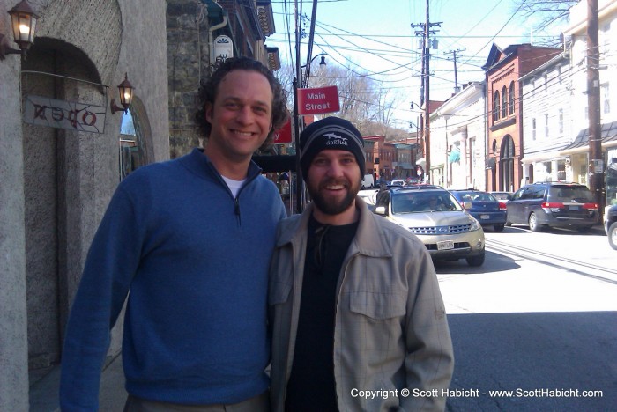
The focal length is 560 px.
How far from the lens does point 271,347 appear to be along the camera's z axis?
7.45ft

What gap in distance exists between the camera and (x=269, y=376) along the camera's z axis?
2305 mm

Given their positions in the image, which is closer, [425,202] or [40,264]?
[40,264]

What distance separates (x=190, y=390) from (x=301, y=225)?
0.76 metres

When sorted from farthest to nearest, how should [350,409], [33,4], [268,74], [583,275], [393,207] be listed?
[393,207] → [583,275] → [33,4] → [268,74] → [350,409]

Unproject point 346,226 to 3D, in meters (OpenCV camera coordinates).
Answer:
(0.16, 0.09, 2.32)

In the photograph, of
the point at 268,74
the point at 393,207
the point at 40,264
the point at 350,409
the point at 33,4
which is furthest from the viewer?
the point at 393,207

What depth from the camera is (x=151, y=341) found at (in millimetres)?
2061

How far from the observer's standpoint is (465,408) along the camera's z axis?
470 centimetres

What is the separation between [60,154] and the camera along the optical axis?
5.38 m

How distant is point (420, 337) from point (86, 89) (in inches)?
180

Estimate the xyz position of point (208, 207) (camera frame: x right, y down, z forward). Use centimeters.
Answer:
(-38, 1, 217)

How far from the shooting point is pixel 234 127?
236 centimetres

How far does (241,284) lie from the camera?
2.15 m

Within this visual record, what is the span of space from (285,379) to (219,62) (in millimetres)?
1721

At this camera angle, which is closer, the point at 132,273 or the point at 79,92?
the point at 132,273

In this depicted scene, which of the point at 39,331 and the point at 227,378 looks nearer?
the point at 227,378

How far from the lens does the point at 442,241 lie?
11102 millimetres

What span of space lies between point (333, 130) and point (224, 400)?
1136mm

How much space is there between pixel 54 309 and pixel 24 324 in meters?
1.68

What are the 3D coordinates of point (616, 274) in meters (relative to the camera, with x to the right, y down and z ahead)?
(5.88, 1.30, 10.77)

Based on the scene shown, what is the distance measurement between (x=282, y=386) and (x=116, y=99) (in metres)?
4.74

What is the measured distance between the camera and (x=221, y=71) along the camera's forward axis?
2.47 m
